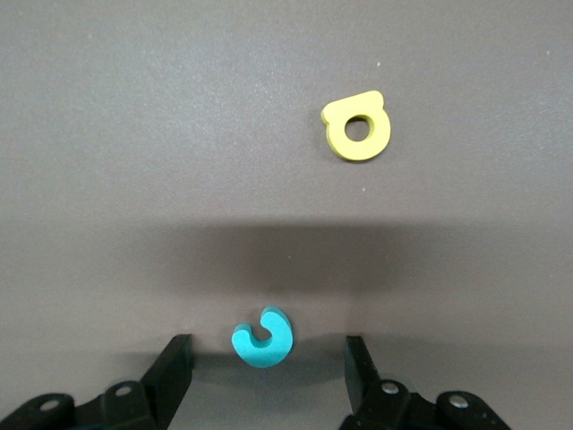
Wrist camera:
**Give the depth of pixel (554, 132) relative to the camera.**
5.7 in.

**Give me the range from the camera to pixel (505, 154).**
5.7 in.

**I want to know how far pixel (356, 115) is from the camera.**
5.4 in.

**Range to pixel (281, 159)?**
5.6 in.

